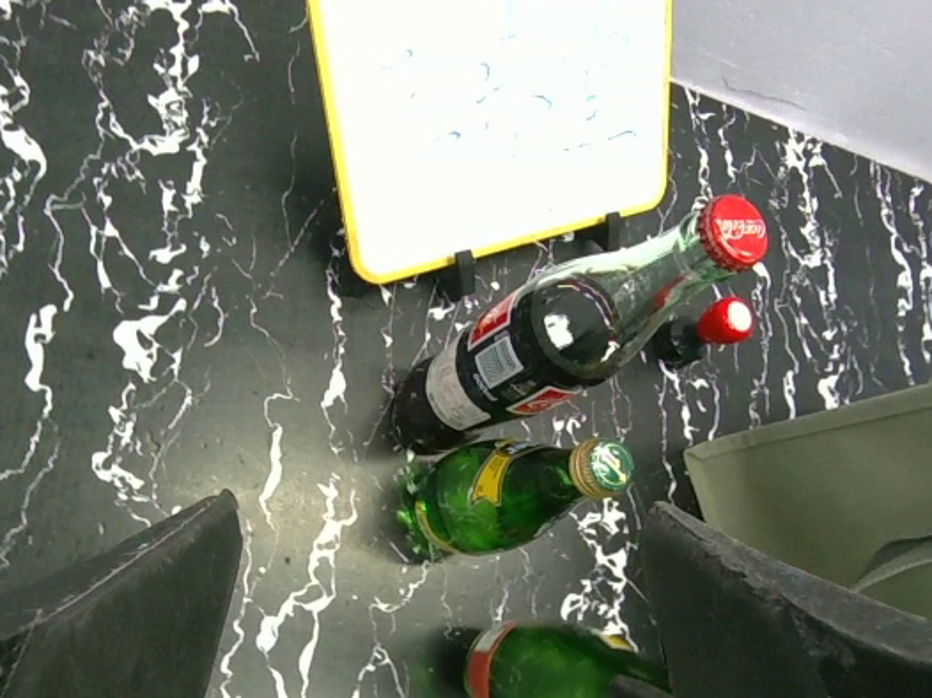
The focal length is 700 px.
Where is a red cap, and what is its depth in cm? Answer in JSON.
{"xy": [732, 227], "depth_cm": 23.6}
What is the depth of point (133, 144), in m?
0.445
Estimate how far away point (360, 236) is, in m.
0.444
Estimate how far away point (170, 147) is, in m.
0.455
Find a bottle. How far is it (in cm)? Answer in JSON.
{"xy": [555, 337], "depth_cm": 30.9}
